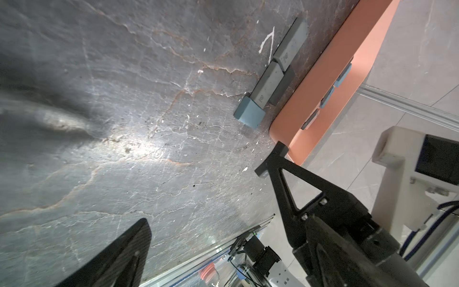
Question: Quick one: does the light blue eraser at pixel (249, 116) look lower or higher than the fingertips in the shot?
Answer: higher

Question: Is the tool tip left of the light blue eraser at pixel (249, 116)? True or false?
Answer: true

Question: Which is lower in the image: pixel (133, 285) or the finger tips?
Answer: pixel (133, 285)

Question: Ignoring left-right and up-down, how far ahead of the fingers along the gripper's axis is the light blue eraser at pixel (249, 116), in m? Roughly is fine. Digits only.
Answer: 0.11

